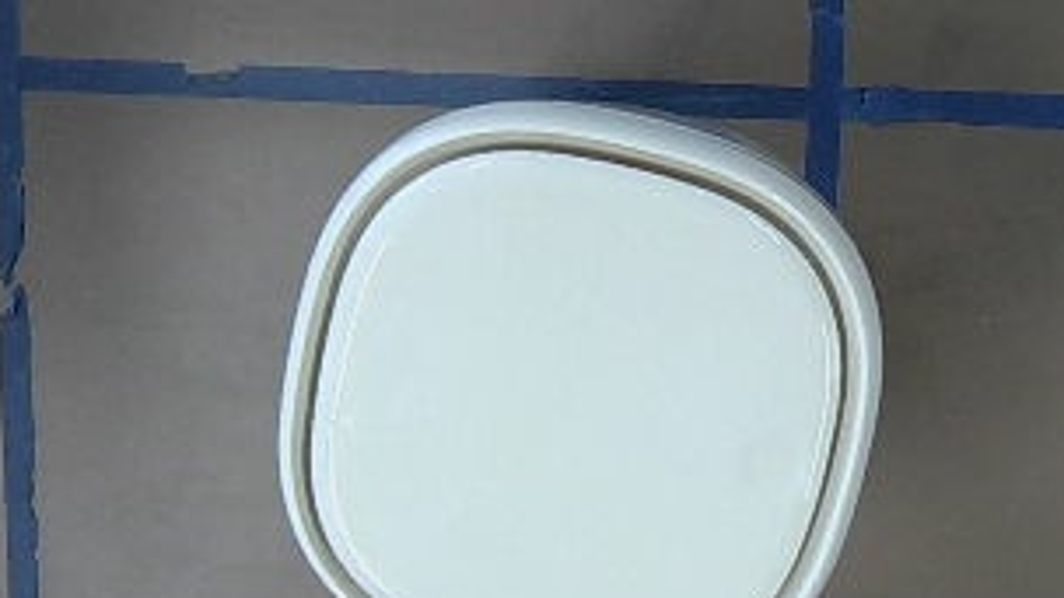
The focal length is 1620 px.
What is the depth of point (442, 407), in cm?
35.7
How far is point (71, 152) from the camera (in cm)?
48.6
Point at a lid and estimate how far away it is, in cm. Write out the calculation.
Pixel: (575, 424)
Edge pixels: (294, 334), (861, 460)
Apparent span = sqrt((861 - 294)^2 + (460 - 334)^2) = 581 px
Physical span: about 12.9 cm
Depth = focal length * physical span / apparent span = 1620 * 12.9 / 581 = 36.0 cm
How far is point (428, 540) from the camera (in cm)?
36.4
